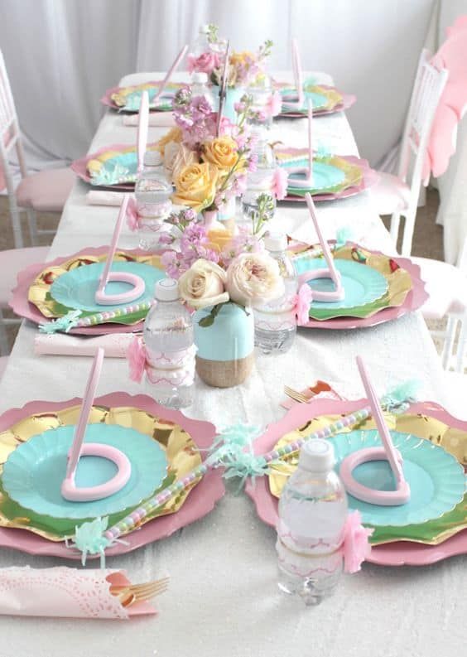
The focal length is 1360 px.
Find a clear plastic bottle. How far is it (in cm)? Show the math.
Location: (312, 524)
Opposite edges: (305, 604), (317, 438)
Span in pixels = sqrt((317 - 305)**2 + (604 - 438)**2) = 166 px
Actual span ~ 16.7 cm
Depth = focal length * actual span / span in pixels = 1360 * 16.7 / 166 = 136.8 cm
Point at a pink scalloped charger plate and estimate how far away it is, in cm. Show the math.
Location: (38, 316)
Opposite edges: (13, 289), (142, 322)
Span in pixels = sqrt((142 - 13)**2 + (322 - 289)**2) = 133 px
Actual span ~ 19.2 cm
Depth = focal length * actual span / span in pixels = 1360 * 19.2 / 133 = 196.3 cm
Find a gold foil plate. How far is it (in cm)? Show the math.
Location: (396, 424)
Opposite edges: (276, 444), (464, 466)
Span in pixels = sqrt((464 - 276)**2 + (466 - 444)**2) = 189 px
Actual span ~ 22.4 cm
Depth = focal length * actual span / span in pixels = 1360 * 22.4 / 189 = 161.2 cm
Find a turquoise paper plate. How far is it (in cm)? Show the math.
Location: (418, 472)
Opposite edges: (335, 454), (461, 497)
Span in pixels = sqrt((461 - 335)**2 + (497 - 454)**2) = 133 px
Actual span ~ 15.1 cm
Depth = focal length * actual span / span in pixels = 1360 * 15.1 / 133 = 154.4 cm
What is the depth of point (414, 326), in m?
1.91
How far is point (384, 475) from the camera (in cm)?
154.2
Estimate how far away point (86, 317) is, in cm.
190.1
